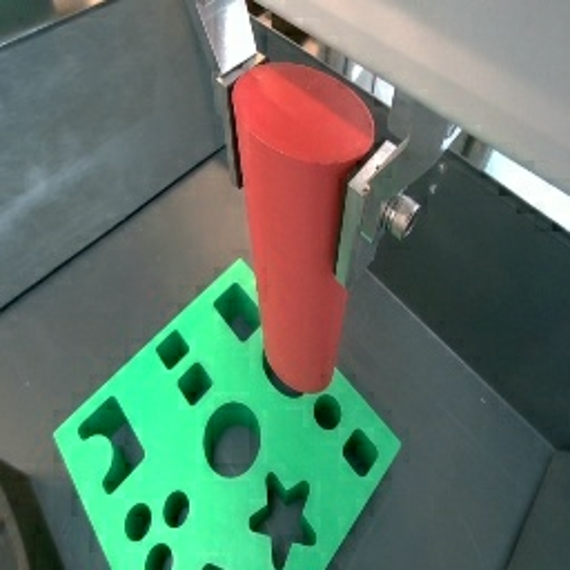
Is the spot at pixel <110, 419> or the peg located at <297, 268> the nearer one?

peg located at <297, 268>

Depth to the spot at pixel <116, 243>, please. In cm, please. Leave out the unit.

48.6

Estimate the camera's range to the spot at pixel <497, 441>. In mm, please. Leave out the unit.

369

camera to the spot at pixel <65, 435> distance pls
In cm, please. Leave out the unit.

31.9

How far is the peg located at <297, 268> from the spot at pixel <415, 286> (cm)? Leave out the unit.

31.7

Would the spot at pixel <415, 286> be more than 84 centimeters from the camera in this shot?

no

